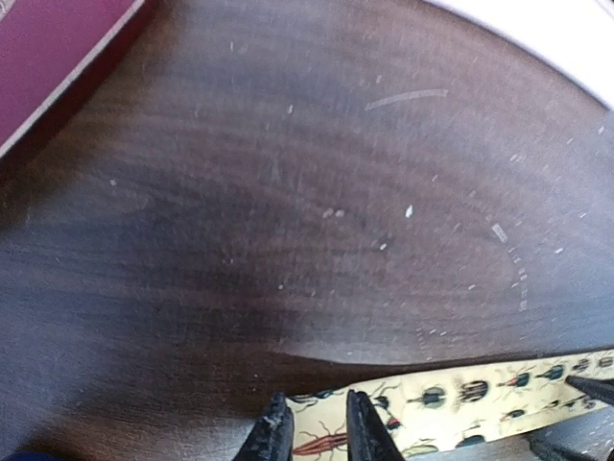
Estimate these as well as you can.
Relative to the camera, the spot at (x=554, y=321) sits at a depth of 16.7cm.
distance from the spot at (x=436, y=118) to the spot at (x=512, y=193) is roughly 6.5cm
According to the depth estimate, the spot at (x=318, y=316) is 13.1cm from the camera.
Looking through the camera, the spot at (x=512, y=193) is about 16.5cm away.
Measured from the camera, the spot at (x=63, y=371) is 10.1cm away.
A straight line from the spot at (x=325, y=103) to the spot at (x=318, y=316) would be 9.6cm long.
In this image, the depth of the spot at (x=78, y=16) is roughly 11.0cm.
